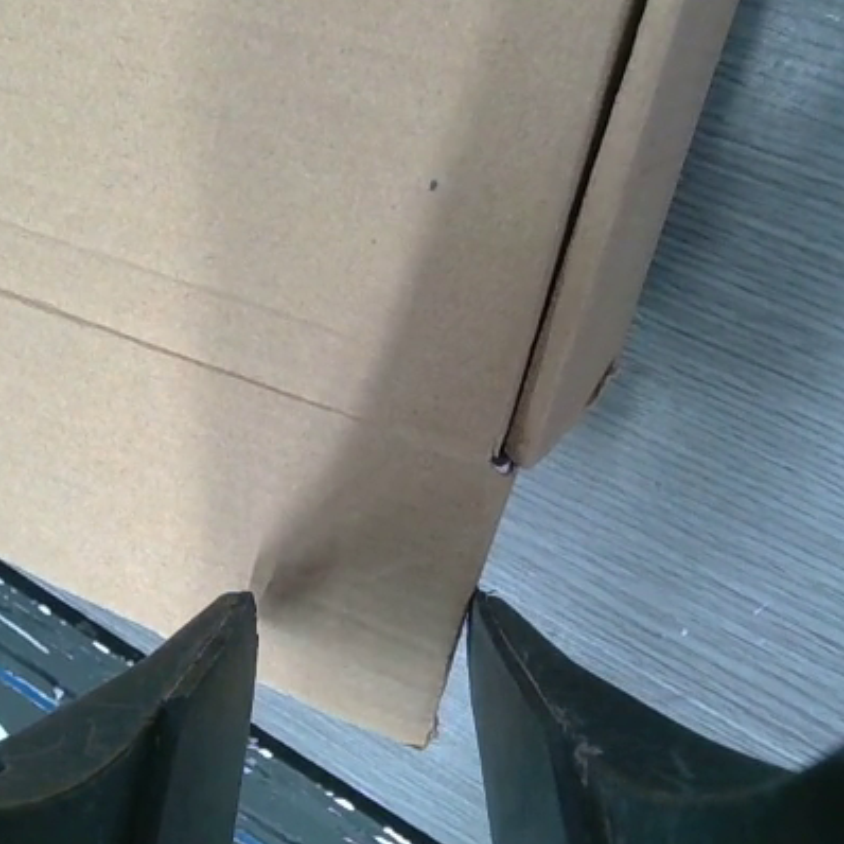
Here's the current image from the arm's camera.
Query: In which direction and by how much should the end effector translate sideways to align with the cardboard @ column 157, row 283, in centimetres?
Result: 3.2 left
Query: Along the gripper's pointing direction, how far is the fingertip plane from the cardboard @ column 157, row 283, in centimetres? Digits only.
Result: 3.4
